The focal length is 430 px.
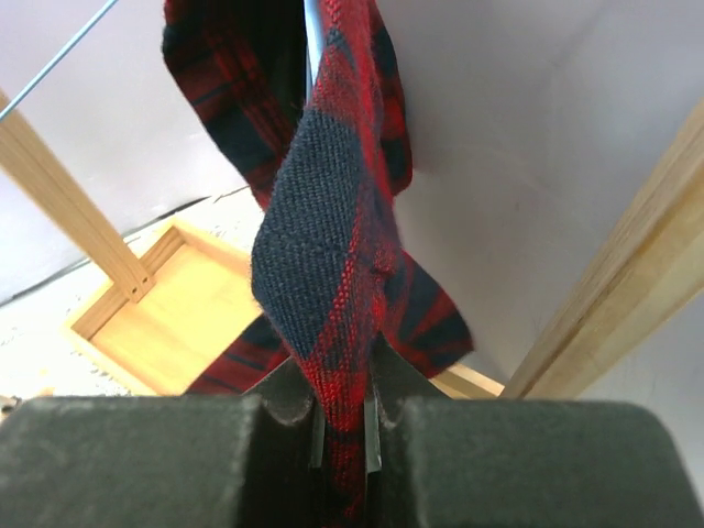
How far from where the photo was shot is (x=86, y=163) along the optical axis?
2.122 feet

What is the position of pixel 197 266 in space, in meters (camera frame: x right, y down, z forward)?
(-0.247, -0.004, 0.688)

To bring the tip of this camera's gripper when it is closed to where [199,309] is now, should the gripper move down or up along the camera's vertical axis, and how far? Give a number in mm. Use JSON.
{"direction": "down", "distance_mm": 42}

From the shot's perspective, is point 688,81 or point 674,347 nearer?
point 688,81

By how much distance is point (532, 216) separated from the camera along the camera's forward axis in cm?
31.3

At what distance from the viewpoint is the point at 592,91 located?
222mm

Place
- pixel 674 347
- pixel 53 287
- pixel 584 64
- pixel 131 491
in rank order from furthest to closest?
1. pixel 53 287
2. pixel 674 347
3. pixel 584 64
4. pixel 131 491

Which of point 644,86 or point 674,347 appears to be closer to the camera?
point 644,86

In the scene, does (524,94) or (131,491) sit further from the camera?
(524,94)

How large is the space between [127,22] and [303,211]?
0.61 meters

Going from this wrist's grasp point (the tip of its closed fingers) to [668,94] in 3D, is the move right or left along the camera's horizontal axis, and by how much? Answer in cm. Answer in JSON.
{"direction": "right", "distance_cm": 14.6}

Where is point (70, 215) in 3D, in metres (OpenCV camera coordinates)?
(-0.334, -0.064, 0.508)

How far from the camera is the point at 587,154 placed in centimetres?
24.6

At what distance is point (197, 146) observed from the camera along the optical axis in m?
0.71

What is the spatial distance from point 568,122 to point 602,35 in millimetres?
49

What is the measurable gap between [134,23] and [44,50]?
110mm

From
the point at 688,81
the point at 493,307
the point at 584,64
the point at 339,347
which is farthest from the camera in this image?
the point at 493,307

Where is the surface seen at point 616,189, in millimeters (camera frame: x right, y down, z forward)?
(151, -45, 245)

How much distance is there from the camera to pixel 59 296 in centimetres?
68.4

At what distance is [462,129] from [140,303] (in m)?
0.56

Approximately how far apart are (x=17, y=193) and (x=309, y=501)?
74.3 cm

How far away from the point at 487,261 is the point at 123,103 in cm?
54.7

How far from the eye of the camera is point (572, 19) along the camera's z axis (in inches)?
8.27

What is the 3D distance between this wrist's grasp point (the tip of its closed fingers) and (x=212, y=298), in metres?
0.55

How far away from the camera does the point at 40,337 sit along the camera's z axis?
645mm

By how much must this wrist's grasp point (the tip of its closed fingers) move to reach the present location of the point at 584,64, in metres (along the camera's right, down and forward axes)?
(0.120, -0.123, 0.068)

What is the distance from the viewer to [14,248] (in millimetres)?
666
